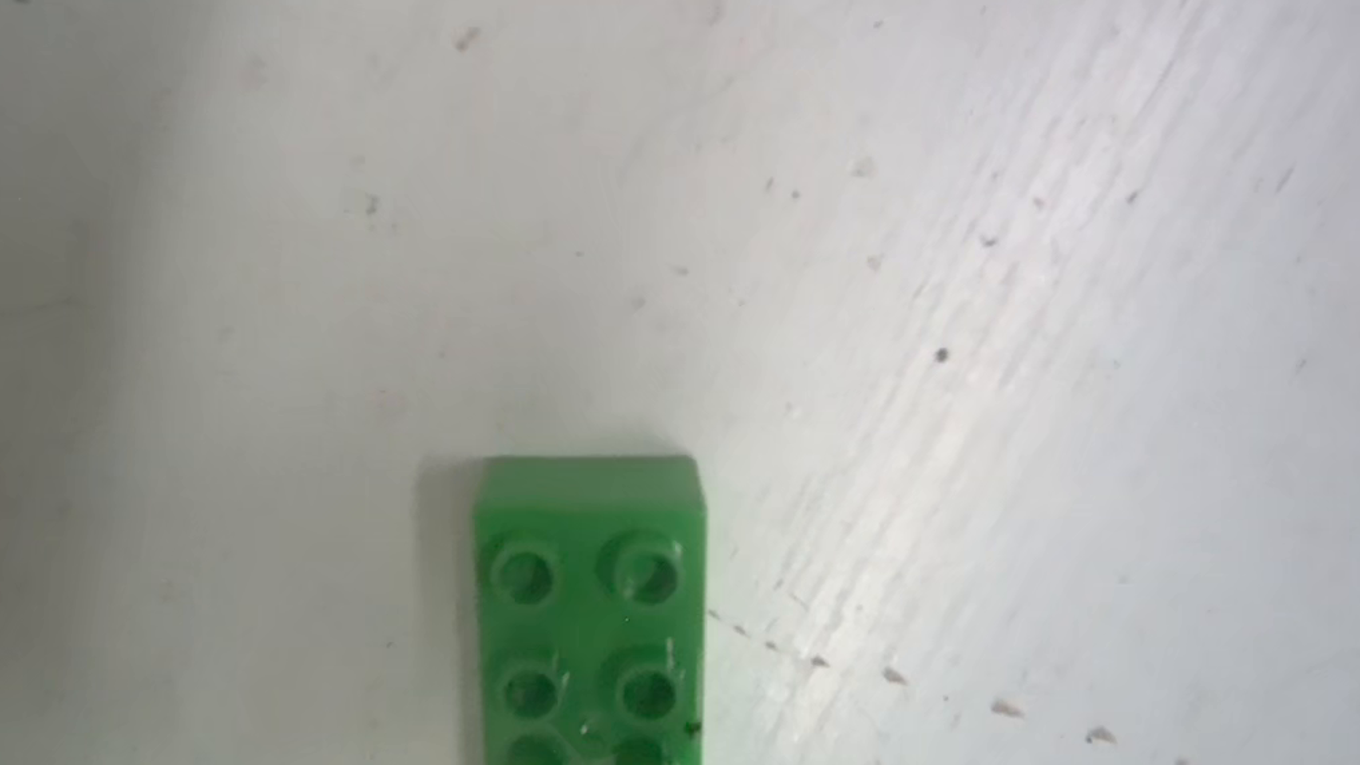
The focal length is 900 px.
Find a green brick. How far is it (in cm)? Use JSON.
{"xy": [583, 526], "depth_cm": 11.9}
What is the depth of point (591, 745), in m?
0.127
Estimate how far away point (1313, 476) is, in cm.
13.1
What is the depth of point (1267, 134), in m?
0.120
